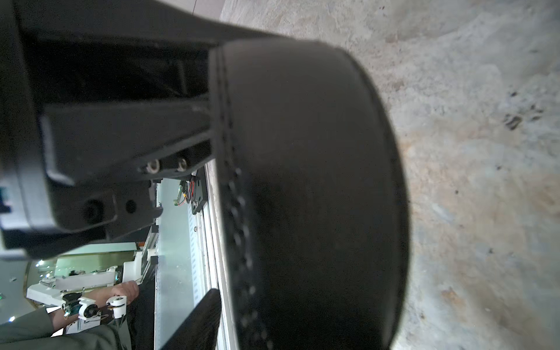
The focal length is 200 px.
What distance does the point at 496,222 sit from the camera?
0.095 m

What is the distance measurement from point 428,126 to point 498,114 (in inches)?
1.14

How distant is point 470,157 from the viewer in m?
0.105

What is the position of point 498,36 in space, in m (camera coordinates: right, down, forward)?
(0.117, -0.071, 0.102)

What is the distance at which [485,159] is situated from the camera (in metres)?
0.101

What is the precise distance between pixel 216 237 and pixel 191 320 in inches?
11.41

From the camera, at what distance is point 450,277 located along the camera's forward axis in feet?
0.348

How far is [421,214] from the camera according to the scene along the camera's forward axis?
11.9cm

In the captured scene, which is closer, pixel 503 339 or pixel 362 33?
pixel 503 339

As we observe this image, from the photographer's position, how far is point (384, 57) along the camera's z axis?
0.487ft

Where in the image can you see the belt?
(318,181)

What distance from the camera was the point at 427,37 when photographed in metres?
0.128

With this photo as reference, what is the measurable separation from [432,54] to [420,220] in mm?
98

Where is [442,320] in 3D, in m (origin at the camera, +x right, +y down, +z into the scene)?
(0.093, 0.069, 0.106)

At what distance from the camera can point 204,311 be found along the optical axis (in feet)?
0.245

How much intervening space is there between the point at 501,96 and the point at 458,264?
3.26 inches

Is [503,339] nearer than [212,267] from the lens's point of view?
Yes

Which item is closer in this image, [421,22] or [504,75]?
[504,75]
